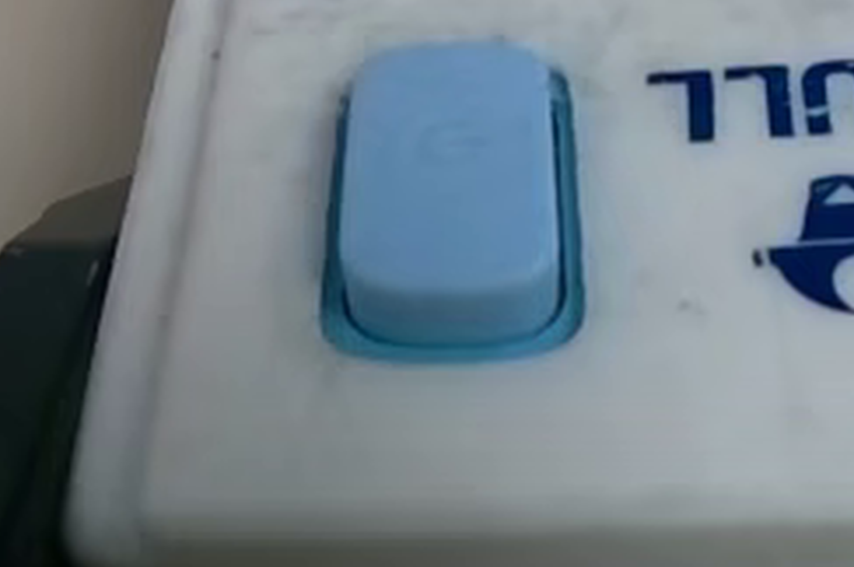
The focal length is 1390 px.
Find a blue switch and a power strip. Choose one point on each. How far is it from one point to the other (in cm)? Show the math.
Blue switch: at (456, 229), depth ≈ 6.7 cm
Power strip: at (673, 344), depth ≈ 6.5 cm
Difference across the image ≈ 1.2 cm
Depth difference = 6.7 - 6.5 = 0.2 cm
Distance = √(difference across the image² + depth difference²) = √(1.2² + 0.2²) = 1.2 cm
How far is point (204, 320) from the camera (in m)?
0.07
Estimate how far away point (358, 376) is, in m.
0.07
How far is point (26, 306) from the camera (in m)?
0.07
